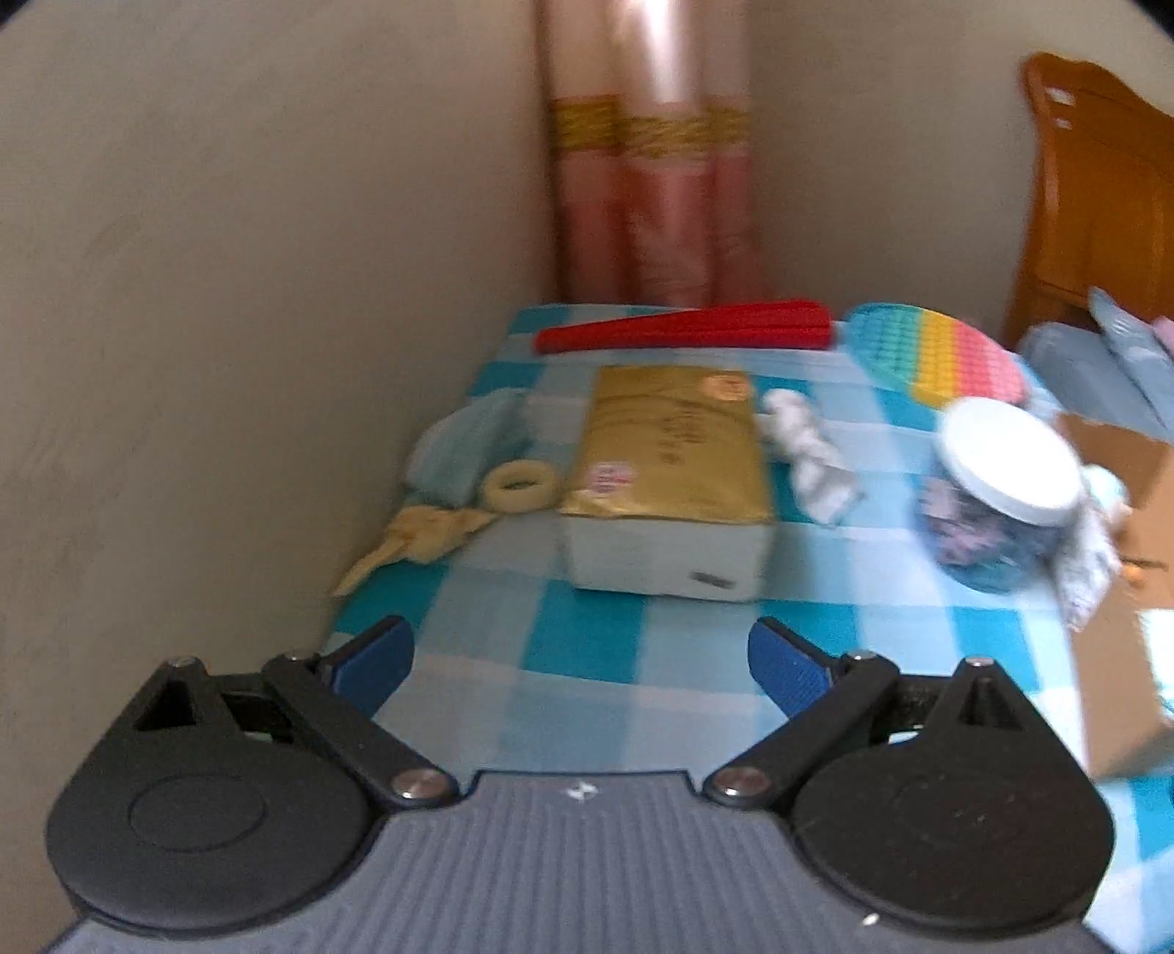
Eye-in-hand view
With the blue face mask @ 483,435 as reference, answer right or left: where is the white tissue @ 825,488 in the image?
Right.

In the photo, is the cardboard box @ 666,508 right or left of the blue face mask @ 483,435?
Right.

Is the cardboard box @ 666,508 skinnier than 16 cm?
Yes.

